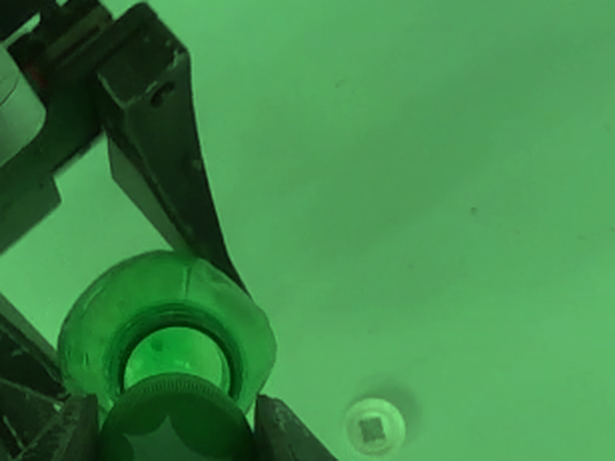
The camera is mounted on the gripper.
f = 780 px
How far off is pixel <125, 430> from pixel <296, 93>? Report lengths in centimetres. 36.5 cm
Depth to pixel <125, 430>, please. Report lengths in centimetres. 11.6 cm
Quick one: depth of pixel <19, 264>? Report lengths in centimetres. 42.7 cm
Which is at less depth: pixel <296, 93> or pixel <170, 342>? Pixel <170, 342>
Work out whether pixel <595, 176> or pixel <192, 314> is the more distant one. Pixel <595, 176>
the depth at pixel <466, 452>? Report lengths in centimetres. 39.9 cm
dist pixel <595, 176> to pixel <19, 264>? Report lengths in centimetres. 31.9 cm
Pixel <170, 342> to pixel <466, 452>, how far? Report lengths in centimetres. 25.7 cm
